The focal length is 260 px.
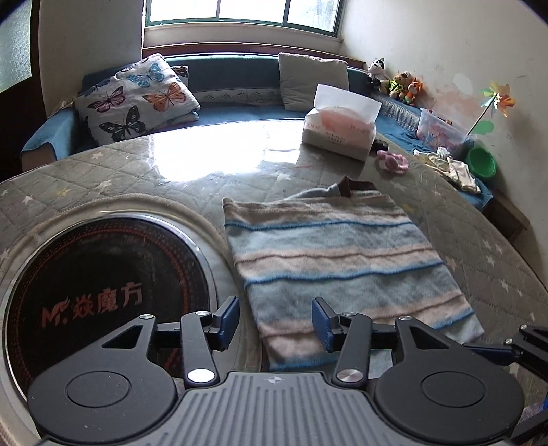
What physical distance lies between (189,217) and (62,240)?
0.161m

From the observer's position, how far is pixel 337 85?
165.5 cm

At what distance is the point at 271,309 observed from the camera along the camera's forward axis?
0.523ft

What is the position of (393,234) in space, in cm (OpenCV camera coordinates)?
(12.5, -0.6, 25.2)

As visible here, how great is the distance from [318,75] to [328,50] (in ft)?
3.710

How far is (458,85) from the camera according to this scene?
131.2 centimetres

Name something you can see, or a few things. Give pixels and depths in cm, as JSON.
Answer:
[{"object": "folded striped sweater", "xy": [336, 264], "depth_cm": 20.8}, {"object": "butterfly pillow", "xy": [136, 100], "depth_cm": 103.3}, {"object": "dark collar", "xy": [349, 185], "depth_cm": 29.7}, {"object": "tissue box", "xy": [338, 130], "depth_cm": 39.2}, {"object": "quilted round table", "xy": [144, 178], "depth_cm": 30.5}, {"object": "round black cooktop", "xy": [99, 284], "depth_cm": 19.2}]

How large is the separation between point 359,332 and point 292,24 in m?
2.989

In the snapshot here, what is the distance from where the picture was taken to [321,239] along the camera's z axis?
0.226 metres

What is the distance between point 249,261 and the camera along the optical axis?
192 millimetres

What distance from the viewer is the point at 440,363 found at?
5.8 centimetres

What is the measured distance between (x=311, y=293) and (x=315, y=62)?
6.319ft

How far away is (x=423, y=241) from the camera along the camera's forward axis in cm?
24.8

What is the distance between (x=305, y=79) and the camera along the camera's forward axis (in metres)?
1.573

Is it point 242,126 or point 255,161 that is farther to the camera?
point 242,126

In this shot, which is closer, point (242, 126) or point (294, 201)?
point (294, 201)

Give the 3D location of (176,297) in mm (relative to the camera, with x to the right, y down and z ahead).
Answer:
(-83, 47, 198)

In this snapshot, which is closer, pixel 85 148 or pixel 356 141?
pixel 356 141
